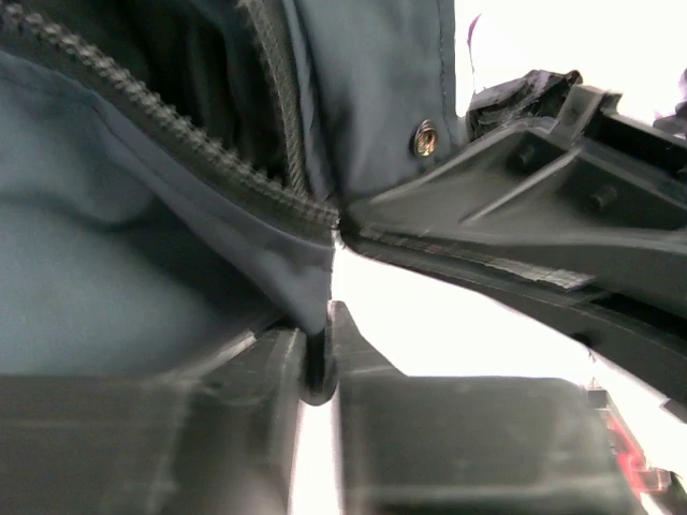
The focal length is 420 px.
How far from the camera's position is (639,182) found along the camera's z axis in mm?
123

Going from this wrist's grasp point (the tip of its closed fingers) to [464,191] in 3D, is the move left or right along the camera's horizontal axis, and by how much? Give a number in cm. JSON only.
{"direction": "right", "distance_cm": 4.6}

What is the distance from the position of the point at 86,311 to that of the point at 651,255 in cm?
14.8

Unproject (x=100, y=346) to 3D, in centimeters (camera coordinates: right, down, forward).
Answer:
(-6.3, 2.3, 11.2)

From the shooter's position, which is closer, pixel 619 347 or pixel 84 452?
pixel 84 452

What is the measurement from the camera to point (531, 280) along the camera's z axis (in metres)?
0.12

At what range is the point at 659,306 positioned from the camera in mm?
115

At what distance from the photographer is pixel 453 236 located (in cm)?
11.8

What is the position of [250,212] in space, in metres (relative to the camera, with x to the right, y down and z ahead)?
(-0.021, -0.012, 0.103)

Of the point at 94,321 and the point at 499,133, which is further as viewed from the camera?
the point at 499,133

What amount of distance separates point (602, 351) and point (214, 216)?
120mm

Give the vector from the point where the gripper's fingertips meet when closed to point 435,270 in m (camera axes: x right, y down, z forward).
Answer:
(0.035, -0.014, -0.023)

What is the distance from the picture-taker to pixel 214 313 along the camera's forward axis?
0.12 metres

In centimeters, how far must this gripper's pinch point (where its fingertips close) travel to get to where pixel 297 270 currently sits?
4.0

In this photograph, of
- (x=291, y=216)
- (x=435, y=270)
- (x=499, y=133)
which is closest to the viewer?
(x=291, y=216)

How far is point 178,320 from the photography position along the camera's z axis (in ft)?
0.40

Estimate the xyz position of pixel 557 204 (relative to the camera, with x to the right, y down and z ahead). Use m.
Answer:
(0.069, -0.018, 0.131)

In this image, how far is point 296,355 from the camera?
3.83 inches

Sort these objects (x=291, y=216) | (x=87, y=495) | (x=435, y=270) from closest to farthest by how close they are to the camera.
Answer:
1. (x=87, y=495)
2. (x=291, y=216)
3. (x=435, y=270)

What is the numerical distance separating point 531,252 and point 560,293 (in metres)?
0.02

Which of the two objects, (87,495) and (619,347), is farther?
(619,347)

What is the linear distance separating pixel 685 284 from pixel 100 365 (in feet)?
0.51

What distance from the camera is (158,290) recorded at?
12.0 centimetres

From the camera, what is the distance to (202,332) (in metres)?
0.12
